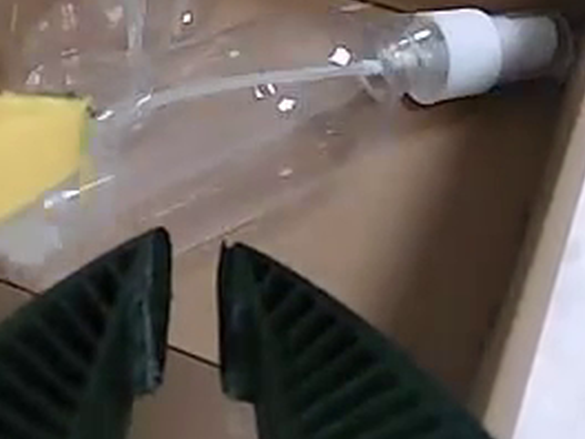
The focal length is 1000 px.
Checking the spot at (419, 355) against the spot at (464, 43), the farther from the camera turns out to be the spot at (464, 43).
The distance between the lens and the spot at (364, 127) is 27.1 cm.
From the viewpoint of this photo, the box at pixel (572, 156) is 20.7 cm away.
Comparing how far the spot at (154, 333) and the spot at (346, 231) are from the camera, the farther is the spot at (346, 231).
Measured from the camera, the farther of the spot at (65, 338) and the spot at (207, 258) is the spot at (207, 258).
